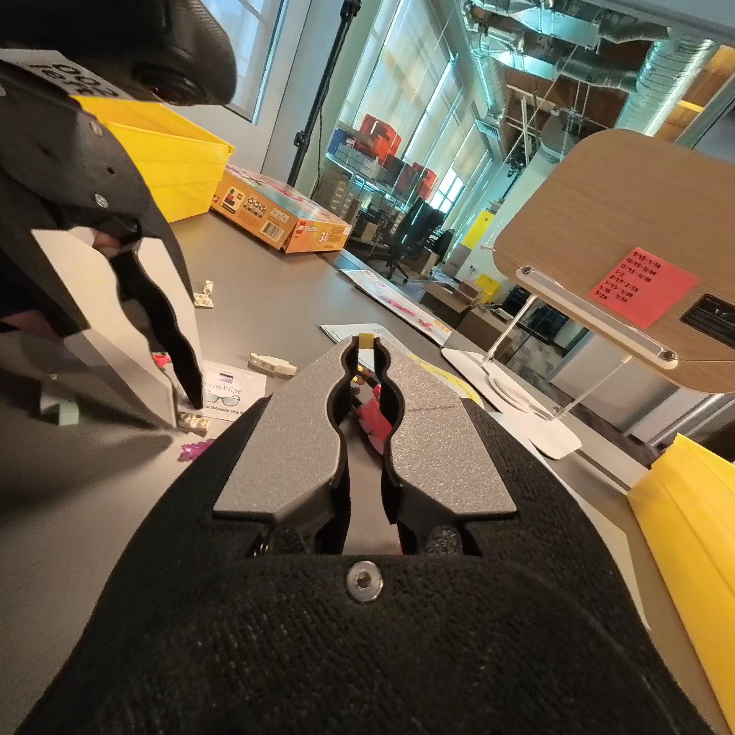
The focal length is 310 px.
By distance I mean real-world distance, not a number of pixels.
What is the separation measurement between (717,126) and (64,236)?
4161 mm

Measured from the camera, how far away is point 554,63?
3.301m

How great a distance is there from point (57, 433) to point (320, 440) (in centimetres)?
14.9

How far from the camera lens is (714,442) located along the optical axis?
2.080 m

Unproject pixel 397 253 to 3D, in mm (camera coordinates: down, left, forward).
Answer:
(-1439, -381, 3910)

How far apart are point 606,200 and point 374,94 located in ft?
15.605

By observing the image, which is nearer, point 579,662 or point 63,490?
point 579,662

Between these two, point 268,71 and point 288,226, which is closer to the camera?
point 288,226

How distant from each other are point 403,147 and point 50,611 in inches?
240.60

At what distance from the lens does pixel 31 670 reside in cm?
9.3

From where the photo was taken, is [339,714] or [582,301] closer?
[339,714]

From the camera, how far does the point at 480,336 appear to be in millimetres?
2832

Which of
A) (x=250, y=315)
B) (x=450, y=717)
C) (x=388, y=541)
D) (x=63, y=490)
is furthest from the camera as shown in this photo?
(x=250, y=315)

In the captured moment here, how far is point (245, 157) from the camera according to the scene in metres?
3.116

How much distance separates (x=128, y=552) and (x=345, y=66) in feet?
13.597

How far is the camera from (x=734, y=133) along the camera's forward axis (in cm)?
243.9

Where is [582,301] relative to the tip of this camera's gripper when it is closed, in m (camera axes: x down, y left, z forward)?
(-0.071, -0.278, 0.244)

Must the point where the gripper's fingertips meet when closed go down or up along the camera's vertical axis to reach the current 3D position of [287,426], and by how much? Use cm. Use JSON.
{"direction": "down", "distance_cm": 3.0}

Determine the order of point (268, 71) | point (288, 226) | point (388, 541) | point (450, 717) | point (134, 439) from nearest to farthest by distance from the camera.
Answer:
point (450, 717), point (134, 439), point (388, 541), point (288, 226), point (268, 71)

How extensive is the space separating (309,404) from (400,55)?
17.858 ft

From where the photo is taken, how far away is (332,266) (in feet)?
1.964

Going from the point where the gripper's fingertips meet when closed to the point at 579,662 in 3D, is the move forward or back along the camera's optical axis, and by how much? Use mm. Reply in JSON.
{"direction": "back", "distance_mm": 112}

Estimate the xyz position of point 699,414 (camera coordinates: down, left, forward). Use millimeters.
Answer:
(511, -3647, 3386)

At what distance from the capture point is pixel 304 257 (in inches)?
21.67

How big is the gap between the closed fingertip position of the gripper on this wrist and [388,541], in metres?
0.123

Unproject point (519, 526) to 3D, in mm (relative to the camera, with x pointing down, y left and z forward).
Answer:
(32, -30, 62)

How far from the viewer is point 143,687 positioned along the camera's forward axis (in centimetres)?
4.0
